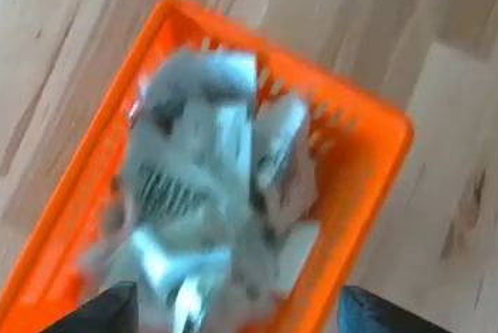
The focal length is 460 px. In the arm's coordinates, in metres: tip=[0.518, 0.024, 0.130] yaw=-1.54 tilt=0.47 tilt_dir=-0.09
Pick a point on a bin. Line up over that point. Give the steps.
Bin: at (350, 149)
Going straight down, the gripper lands at: (220, 300)
Error right in the image ~ 0.061 m
Error up in the image ~ 0.067 m
Image right, in the arm's axes = (cos(yaw), sin(yaw)) = (cos(-1.54), sin(-1.54)) = (0.031, -1.000)
Image up, in the arm's axes = (-sin(yaw), cos(yaw)) = (1.000, 0.031)
Move = error right * image right + error up * image up = 0.061 * (0.031, -1.000) + 0.067 * (1.000, 0.031) = (0.069, -0.059) m
Target = tip + move = (0.518, 0.024) + (0.069, -0.059) = (0.587, -0.035) m
Distance to move = sqrt(0.069**2 + (-0.059)**2) = 0.091 m
Already lined up (within 0.02 m)? 0.091 >= 0.02, so no
